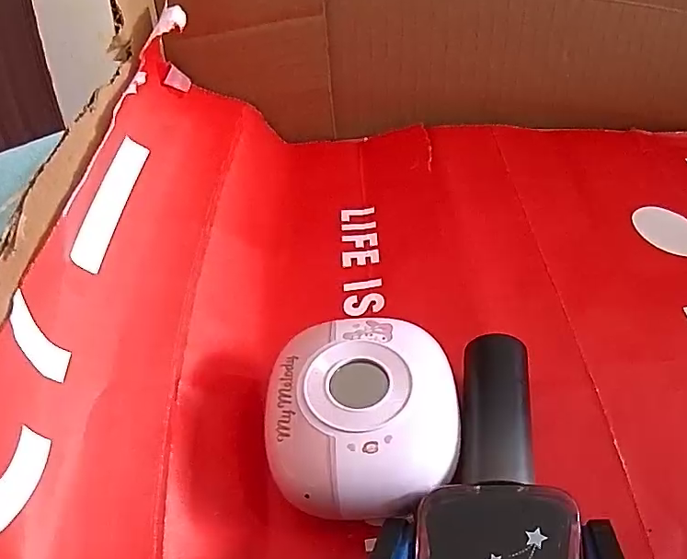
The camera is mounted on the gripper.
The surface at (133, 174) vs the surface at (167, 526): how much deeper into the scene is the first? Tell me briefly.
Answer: Roughly 2.6 inches farther from the camera.
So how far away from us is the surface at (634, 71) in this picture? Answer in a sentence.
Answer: Its depth is about 9.0 inches.
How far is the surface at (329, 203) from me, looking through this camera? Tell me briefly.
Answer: Roughly 8.8 inches from the viewpoint.
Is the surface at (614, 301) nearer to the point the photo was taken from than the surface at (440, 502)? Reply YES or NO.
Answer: NO.
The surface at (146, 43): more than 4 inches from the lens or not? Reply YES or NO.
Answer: YES.
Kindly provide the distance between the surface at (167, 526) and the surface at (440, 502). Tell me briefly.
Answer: Close to 2.5 inches.
